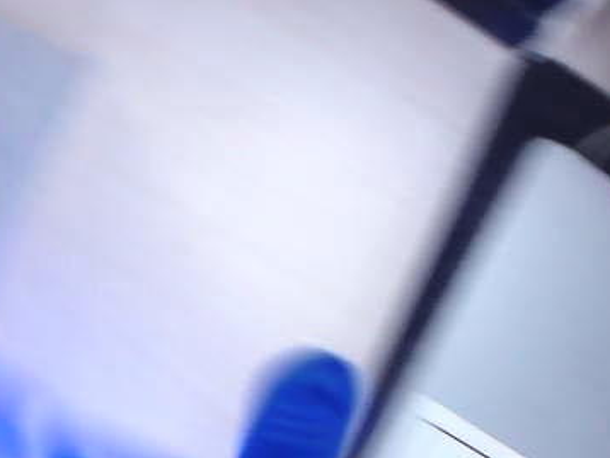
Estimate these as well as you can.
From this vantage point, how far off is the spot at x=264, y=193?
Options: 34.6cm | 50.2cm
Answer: 34.6cm
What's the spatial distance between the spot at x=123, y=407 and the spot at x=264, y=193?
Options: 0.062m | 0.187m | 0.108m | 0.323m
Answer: 0.108m
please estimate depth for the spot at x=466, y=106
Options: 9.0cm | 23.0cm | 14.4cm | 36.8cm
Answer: 36.8cm
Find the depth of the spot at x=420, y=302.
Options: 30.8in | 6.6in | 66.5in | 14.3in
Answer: 14.3in
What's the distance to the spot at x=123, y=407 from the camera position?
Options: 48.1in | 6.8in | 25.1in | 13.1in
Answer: 13.1in
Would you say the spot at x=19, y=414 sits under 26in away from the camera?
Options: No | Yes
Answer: Yes
